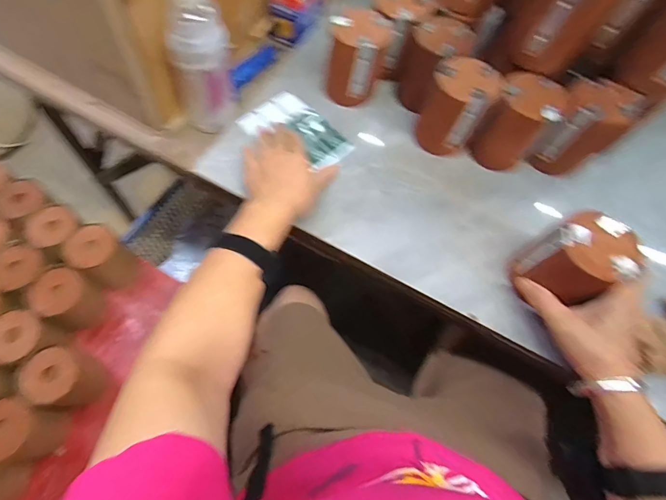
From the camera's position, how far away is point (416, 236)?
1.644 ft

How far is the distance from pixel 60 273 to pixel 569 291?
70.1 cm

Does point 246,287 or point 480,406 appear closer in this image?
point 246,287

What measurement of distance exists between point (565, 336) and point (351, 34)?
0.434 metres

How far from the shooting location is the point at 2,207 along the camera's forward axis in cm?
59.9

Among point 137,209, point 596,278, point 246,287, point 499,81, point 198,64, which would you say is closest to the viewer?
point 246,287

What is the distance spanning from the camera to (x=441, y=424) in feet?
1.647

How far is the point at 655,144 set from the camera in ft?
2.007

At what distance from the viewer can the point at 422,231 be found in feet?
1.655

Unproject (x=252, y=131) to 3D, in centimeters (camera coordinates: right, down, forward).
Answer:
(-11.9, -17.2, 54.1)

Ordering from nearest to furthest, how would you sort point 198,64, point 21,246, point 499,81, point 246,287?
point 246,287, point 198,64, point 499,81, point 21,246

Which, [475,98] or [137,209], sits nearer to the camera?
[475,98]

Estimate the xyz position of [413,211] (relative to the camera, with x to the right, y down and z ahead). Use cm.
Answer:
(10.2, -5.0, 51.2)

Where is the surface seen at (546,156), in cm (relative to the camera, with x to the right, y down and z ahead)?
(28.7, -12.8, 55.6)

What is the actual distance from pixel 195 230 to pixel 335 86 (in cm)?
71.0

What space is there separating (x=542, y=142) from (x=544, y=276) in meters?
0.215

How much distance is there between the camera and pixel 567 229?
41.3cm

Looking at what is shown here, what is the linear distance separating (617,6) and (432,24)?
19.9 cm

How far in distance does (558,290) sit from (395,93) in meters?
0.357

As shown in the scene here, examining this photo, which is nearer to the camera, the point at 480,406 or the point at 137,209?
the point at 480,406

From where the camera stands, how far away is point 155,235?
1.013 metres

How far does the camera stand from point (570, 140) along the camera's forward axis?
0.521 m

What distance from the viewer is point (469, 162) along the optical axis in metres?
0.560
